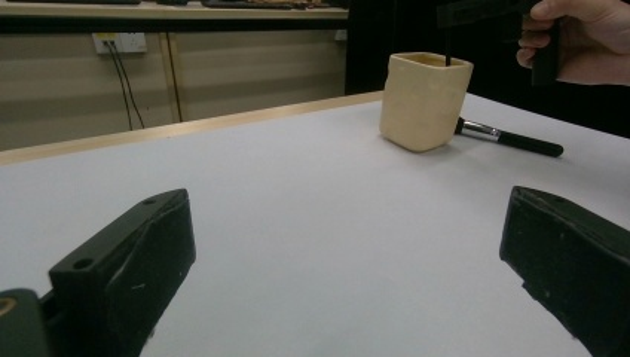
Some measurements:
What's the grasp width for the cup at (425, 85)? A rough figure will do.
95 mm
please estimate depth for the cup at (425, 85)
A rough figure will do.
365 mm
